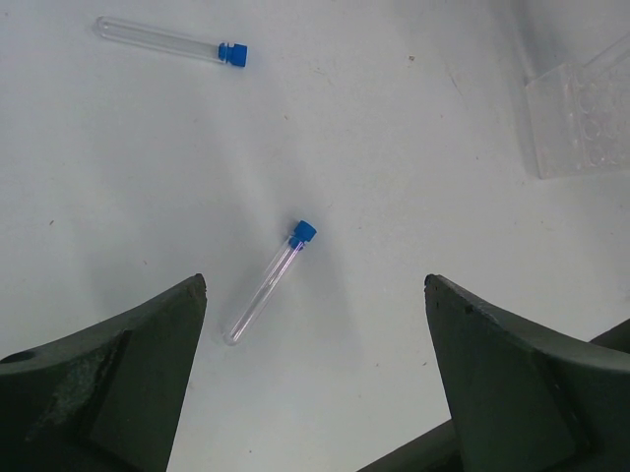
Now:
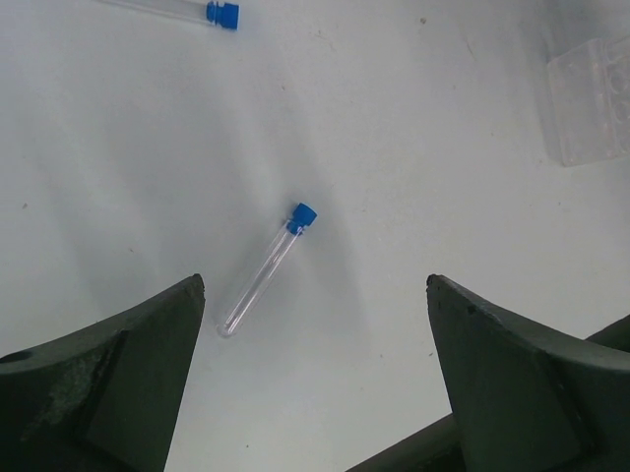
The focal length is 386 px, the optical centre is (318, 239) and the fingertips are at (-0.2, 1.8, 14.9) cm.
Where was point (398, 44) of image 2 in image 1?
[390, 79]
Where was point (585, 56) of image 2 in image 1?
[557, 79]
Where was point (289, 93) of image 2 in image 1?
[291, 123]
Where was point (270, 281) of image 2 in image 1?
[272, 293]
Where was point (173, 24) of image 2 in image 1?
[188, 62]
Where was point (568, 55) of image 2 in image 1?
[543, 78]
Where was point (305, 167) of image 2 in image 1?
[305, 188]
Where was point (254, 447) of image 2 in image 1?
[254, 453]
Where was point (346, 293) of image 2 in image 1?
[343, 305]
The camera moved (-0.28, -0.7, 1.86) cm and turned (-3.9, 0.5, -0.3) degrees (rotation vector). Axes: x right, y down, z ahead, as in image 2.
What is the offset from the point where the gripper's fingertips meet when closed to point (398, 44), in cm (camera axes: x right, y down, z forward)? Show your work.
In image 1: (390, 79)
Lens distortion: small
Without the rotation = (390, 79) rotated by (3.9, -0.5, 0.3) degrees = (390, 48)
Parallax in x = 390 − 398 = -8 px, too small to triangulate
Estimated depth ≈ 24.2 cm
Right of the camera = (x − centre x) × depth ÷ focal length = (398 − 318) × 24.2 ÷ 386 = 5.0 cm
Down from the camera = (y − centre y) × depth ÷ focal length = (44 − 239) × 24.2 ÷ 386 = -12.2 cm
Offset = (right, down, depth) − fingertips = (5.0, -12.2, 24.2) − (-0.2, 1.8, 14.9) = (5.2, -14.0, 9.3) cm
Is that point where the fingertips would close? no
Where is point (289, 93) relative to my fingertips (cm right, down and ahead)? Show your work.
In image 1: (291, 123)
Lens distortion: small
Without the rotation = (291, 123) rotated by (3.9, -0.5, 0.3) degrees = (288, 93)
Parallax in x = 288 − 289 = -1 px, too small to triangulate
Estimated depth ≈ 22.7 cm
Right of the camera = (x − centre x) × depth ÷ focal length = (289 − 318) × 22.7 ÷ 386 = -1.7 cm
Down from the camera = (y − centre y) × depth ÷ focal length = (93 − 239) × 22.7 ÷ 386 = -8.6 cm
Offset = (right, down, depth) − fingertips = (-1.7, -8.6, 22.7) − (-0.2, 1.8, 14.9) = (-1.5, -10.4, 7.8) cm
Is that point where the fingertips would close? no
